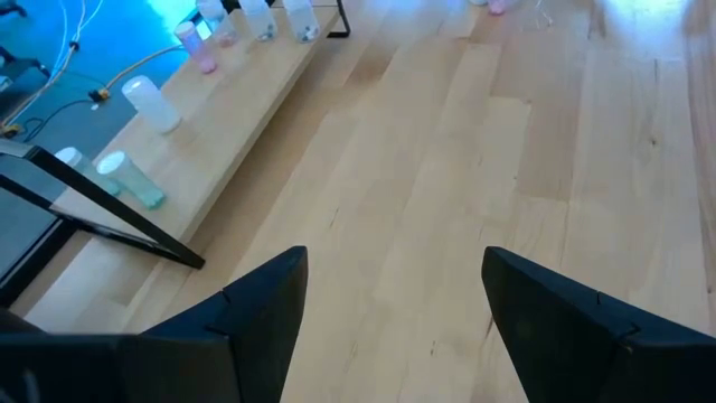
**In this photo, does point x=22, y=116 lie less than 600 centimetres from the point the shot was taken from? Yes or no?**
Yes

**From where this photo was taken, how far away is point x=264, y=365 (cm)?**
7.6 centimetres

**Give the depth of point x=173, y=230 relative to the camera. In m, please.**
0.347 metres

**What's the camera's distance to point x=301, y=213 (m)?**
0.381 metres

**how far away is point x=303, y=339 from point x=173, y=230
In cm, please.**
16.5 centimetres

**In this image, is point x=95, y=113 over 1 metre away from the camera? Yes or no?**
Yes

